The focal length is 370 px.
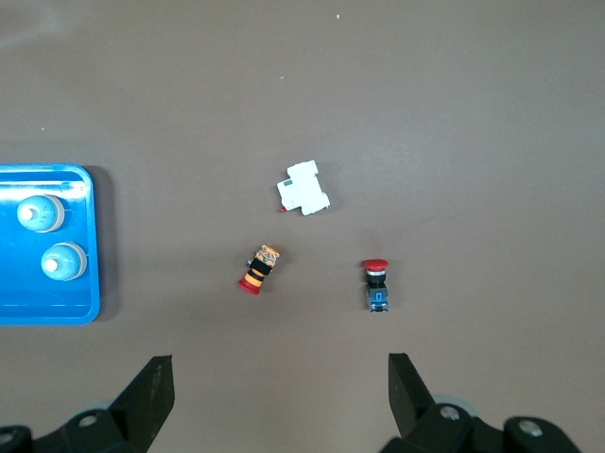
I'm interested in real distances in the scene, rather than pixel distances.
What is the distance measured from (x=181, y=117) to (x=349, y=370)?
1.649 ft

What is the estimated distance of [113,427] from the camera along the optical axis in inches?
3.98

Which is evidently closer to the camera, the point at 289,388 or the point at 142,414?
the point at 142,414

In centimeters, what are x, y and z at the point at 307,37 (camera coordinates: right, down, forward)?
(0.5, -30.0, 57.1)

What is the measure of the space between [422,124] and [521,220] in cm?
22.1

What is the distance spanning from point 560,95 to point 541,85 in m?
0.033

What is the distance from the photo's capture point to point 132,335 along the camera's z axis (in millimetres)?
626

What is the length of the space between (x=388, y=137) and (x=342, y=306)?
0.930ft

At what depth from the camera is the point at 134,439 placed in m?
0.116

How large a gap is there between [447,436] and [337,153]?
1.707 feet

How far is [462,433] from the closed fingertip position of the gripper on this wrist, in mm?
86

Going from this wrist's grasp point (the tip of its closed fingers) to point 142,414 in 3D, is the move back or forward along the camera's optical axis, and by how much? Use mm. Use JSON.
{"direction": "back", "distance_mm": 43}

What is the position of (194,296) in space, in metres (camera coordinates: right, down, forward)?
(-0.186, 0.116, 0.615)

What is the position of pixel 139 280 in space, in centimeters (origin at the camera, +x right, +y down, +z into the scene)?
(-28.0, 9.0, 61.7)

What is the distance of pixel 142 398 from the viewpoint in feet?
0.394

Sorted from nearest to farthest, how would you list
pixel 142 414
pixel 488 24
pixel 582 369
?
1. pixel 142 414
2. pixel 488 24
3. pixel 582 369

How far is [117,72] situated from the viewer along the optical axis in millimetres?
589

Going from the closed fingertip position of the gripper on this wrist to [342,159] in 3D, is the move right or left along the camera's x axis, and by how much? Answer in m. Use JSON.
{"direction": "right", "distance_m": 0.071}

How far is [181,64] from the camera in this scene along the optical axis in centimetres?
58.3

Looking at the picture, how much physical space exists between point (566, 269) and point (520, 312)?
0.330 feet

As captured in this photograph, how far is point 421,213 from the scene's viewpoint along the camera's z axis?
586mm

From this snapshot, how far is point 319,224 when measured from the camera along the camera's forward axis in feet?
1.953

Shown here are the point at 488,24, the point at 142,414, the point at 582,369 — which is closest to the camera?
the point at 142,414

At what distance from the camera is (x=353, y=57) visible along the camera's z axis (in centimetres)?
57.0

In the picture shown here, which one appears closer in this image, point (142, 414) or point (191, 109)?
point (142, 414)

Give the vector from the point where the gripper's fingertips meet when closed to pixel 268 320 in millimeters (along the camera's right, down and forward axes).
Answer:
(-49, 95, 450)
